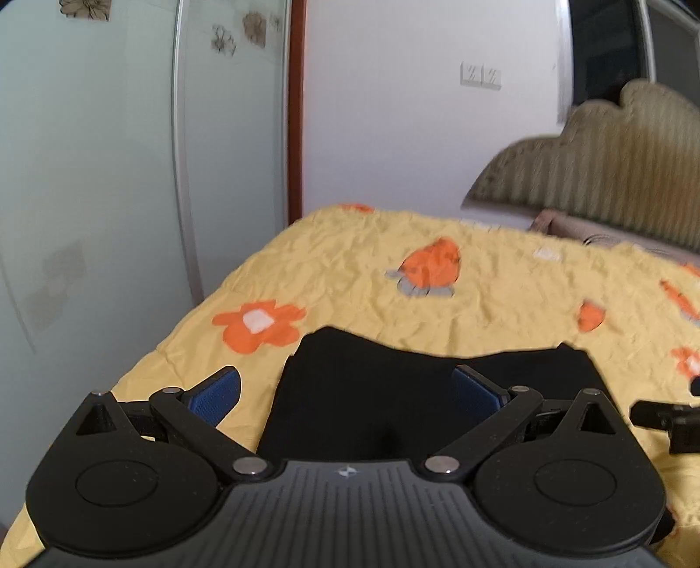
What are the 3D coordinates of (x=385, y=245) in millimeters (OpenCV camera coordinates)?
(60, -74, 531)

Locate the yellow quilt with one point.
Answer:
[481,271]

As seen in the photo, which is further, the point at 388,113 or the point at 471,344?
the point at 388,113

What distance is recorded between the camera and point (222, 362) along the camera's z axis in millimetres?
261

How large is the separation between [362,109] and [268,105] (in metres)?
0.386

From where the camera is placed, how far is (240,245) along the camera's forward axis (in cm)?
101.6

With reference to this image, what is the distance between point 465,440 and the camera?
68 millimetres

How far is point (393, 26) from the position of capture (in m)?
1.002

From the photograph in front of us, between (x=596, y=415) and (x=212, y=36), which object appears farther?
(x=212, y=36)

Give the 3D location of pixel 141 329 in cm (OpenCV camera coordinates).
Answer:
(-42.5, 8.0, 57.1)

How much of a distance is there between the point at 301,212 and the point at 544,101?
3.918ft

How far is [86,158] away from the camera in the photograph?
1.224 feet

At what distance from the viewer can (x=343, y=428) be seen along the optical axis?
19.6 cm

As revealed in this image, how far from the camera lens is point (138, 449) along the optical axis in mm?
57

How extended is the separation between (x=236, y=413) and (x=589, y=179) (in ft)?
4.894

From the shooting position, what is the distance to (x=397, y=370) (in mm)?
242

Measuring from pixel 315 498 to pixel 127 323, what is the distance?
64.3 cm
